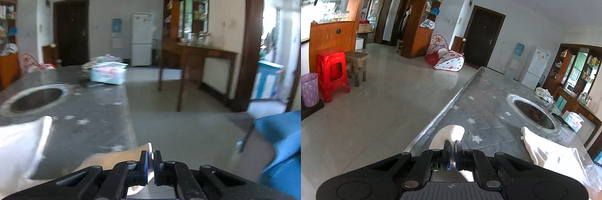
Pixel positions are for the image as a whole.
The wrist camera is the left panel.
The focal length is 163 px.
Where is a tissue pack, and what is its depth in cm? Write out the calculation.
Pixel: (108, 74)
Edges: (107, 83), (110, 61)
Size in the image = sqrt((110 - 107)**2 + (83 - 61)**2) = 22 px
Actual size ~ 8.6 cm
Distance = focal length * actual size / size in the image = 163 * 8.6 / 22 = 63.7 cm
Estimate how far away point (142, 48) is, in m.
3.86
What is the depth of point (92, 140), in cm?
31.4
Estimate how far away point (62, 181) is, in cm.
6.5
